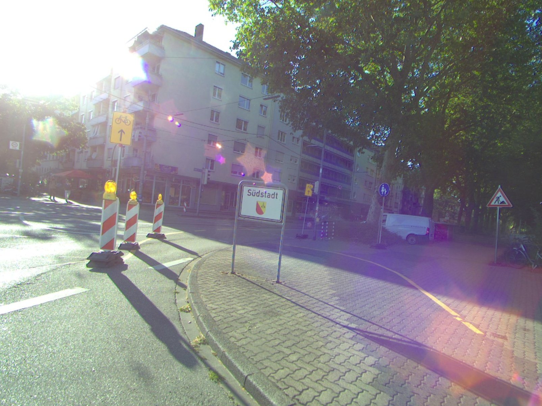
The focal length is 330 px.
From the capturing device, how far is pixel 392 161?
763 inches

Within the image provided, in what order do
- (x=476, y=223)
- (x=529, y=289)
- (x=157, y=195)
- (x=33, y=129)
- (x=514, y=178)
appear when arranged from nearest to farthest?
(x=529, y=289) → (x=514, y=178) → (x=33, y=129) → (x=157, y=195) → (x=476, y=223)

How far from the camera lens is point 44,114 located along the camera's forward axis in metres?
31.4

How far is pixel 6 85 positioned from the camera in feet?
99.2

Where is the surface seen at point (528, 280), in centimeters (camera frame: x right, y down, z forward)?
(764, 221, 946)

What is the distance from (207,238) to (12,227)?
6063 millimetres

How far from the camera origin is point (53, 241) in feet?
29.2

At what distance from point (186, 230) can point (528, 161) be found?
19581 millimetres

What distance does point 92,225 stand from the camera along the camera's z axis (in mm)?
13110

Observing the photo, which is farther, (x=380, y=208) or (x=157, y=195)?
(x=157, y=195)

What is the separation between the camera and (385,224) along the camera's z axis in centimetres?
2172

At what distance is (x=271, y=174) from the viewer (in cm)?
4653

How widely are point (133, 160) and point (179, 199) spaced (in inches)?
239

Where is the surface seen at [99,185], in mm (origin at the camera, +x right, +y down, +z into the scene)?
(-22145, -2148, 44584)

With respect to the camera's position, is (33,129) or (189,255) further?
(33,129)

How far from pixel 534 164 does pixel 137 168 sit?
106ft

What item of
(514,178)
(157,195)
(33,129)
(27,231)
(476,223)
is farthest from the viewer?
(476,223)

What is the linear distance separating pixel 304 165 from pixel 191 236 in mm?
44252

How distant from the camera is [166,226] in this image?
16268 mm

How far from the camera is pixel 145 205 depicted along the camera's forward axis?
34.9 m

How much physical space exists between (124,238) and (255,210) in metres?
6.13

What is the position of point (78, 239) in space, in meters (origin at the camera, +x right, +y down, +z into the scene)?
(-5.35, 0.98, 9.57)
